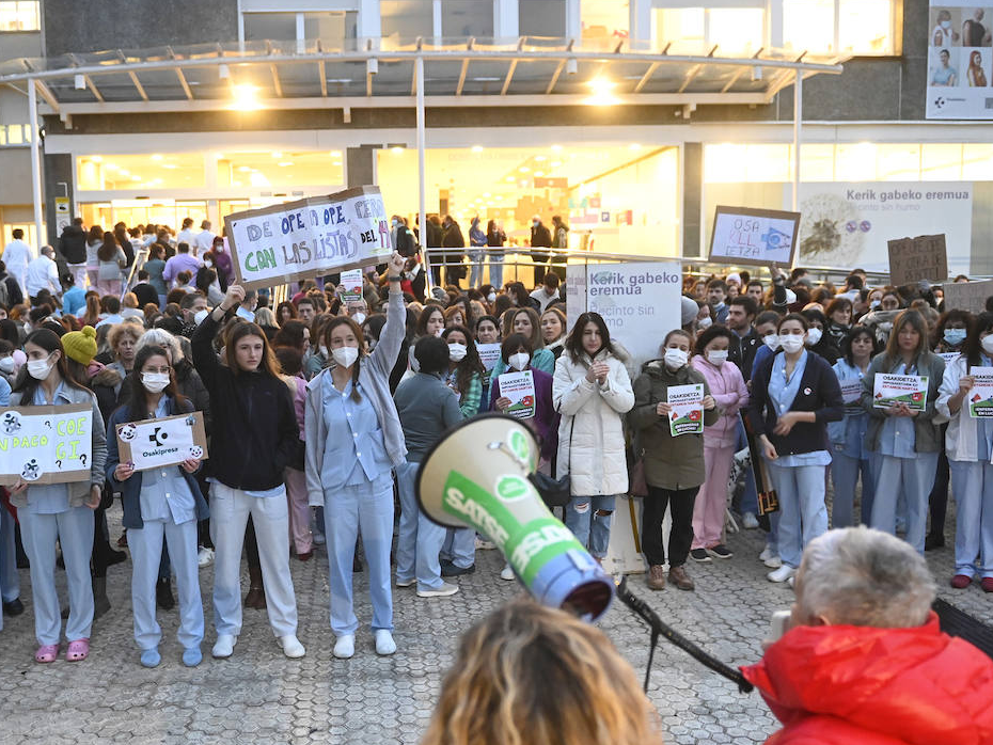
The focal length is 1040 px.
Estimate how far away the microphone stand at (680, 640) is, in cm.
262.5
